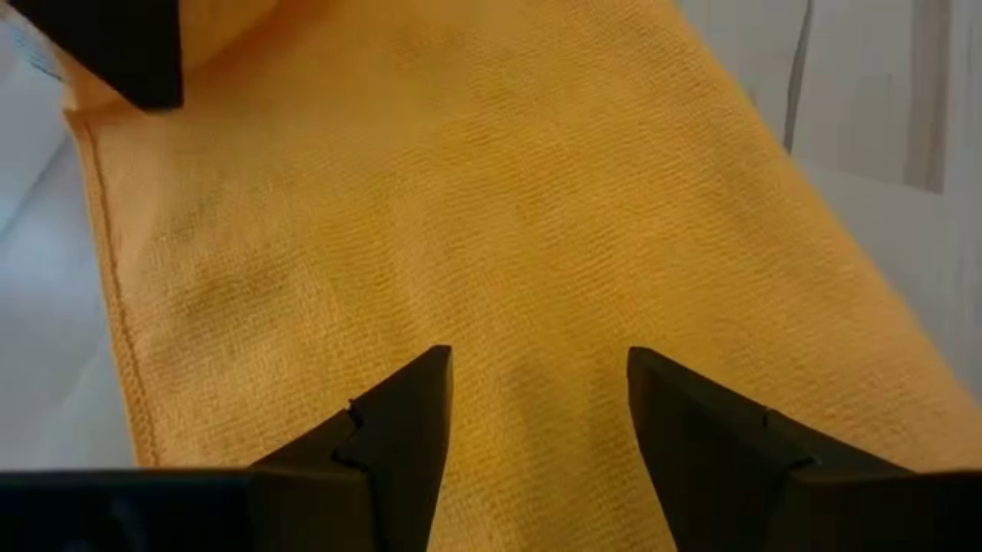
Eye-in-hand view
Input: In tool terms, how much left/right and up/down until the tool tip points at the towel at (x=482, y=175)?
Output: Left: 1 cm, up: 4 cm.
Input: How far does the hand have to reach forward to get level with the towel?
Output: 4 cm.
